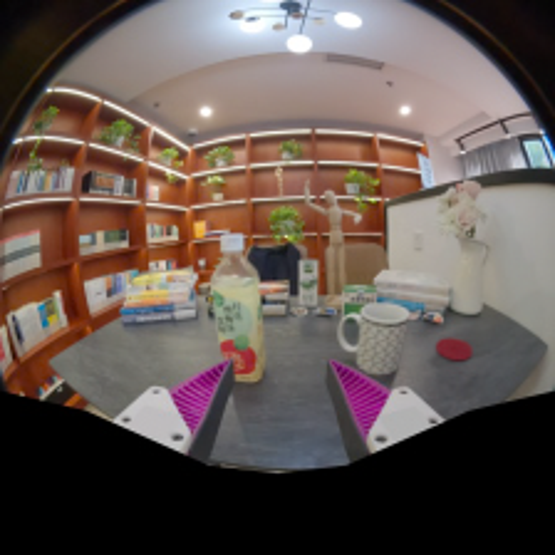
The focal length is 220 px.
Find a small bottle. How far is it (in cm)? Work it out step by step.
Pixel: (239, 305)
Edge pixels: (213, 310), (260, 305)
Apparent span = sqrt((260 - 213)^2 + (310 - 305)^2) = 47 px
Real span ≈ 6.3 cm
Distance = focal length * real span / apparent span = 220 * 6.3 / 47 = 29.5 cm
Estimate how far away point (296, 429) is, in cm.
20.2
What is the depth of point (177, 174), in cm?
231.6
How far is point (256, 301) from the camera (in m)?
0.289
